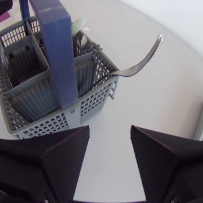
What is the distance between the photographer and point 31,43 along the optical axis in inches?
7.63

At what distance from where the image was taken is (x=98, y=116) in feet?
0.836

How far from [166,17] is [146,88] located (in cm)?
45.9

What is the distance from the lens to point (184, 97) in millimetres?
313

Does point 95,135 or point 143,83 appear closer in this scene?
point 95,135

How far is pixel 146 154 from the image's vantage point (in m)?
0.087

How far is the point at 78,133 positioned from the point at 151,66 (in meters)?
0.325

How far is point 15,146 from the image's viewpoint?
0.047 meters

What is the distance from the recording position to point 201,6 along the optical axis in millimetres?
302

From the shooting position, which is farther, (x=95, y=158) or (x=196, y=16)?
(x=196, y=16)

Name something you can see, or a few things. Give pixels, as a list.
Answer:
- basket (43,122)

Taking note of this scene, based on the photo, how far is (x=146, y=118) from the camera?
0.268 metres

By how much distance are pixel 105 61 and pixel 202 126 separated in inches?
10.32

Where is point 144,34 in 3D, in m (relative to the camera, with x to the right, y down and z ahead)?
(0.159, -0.255, 0.422)

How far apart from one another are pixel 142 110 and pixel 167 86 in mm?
117

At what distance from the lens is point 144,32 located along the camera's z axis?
0.429 meters

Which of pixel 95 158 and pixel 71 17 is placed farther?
pixel 71 17

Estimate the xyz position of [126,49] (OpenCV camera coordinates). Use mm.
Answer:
(73, -157, 360)
